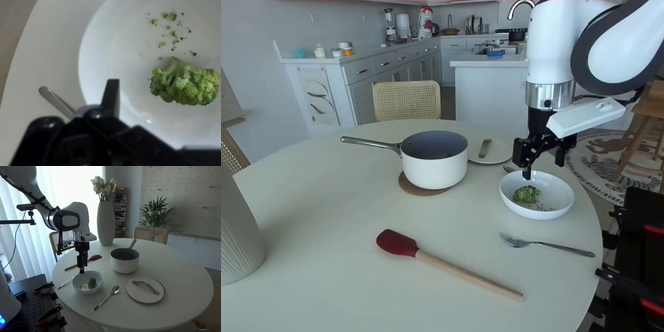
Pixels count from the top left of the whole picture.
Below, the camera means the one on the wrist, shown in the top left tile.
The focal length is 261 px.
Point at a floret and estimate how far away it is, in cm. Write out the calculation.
Location: (184, 81)
Edge pixels: (152, 74), (218, 94)
Size in pixels = sqrt((218 - 152)^2 + (94 - 74)^2) = 69 px
True size ≈ 7.0 cm
Depth = focal length * true size / size in pixels = 261 * 7.0 / 69 = 26.5 cm
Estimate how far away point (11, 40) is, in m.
1.16
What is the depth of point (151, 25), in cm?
26.5
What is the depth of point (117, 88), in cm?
14.2
